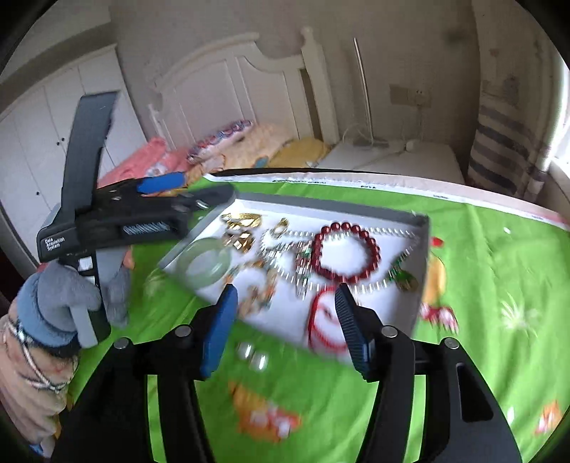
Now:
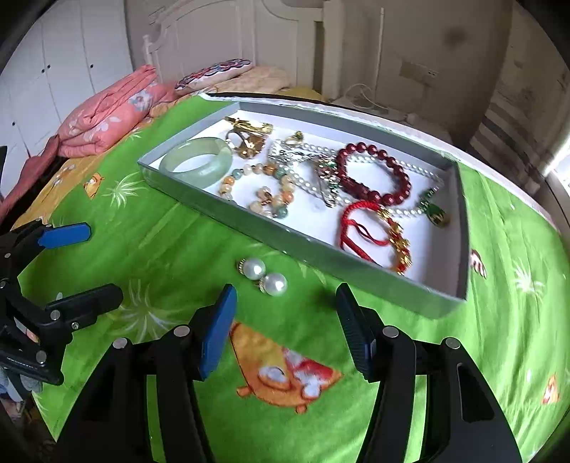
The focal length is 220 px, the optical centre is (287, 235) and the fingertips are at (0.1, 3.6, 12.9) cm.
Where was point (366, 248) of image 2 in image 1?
[328, 331]
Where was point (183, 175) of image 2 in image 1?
[193, 277]
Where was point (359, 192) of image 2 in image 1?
[328, 277]
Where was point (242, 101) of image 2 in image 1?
[240, 185]
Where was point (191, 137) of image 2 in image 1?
[196, 237]
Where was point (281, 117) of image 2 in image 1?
[271, 203]
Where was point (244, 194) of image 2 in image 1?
[240, 289]
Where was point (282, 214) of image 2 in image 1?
[265, 308]
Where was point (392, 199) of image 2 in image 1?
[358, 278]
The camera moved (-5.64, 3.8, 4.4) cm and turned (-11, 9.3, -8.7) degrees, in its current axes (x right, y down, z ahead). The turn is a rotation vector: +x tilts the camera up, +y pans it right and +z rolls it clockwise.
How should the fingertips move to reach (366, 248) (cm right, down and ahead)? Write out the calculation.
Match in image 1: (328, 331)
Lens distortion: small
With the camera's turn undone = (328, 331) rotated by (11, -9.3, 8.7) degrees = (280, 285)
Disparity in x = 280 − 366 = -86 px
Pixels from centre = 280 − 287 = -7 px
Depth = (focal length × move right − pixels from centre × move ahead) / disparity = (220 × (-5.64) − (-7) × 4.4) / (-86) = (-1240.8 − (-30.8)) / (-86) = -1210 / (-86) = 14.1 cm
Right of the camera ≈ 5.3 cm
Down from the camera ≈ 0.8 cm
From the fingertips = (right, down, depth) − fingertips = (5.3, 0.8, 14.1) − (0.1, 3.6, 12.9) = (5.2, -2.8, 1.2) cm
Between the fingers? no
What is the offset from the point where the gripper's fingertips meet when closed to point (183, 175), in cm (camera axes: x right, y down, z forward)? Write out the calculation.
Match in image 1: (193, 277)
Lens distortion: too large to triangulate
Estimated depth ≈ 16.9 cm
Right of the camera ≈ -8.9 cm
Down from the camera ≈ -5.2 cm
From the fingertips = (right, down, depth) − fingertips = (-8.9, -5.2, 16.9) − (0.1, 3.6, 12.9) = (-9.0, -8.8, 4.0) cm
Between the fingers? no
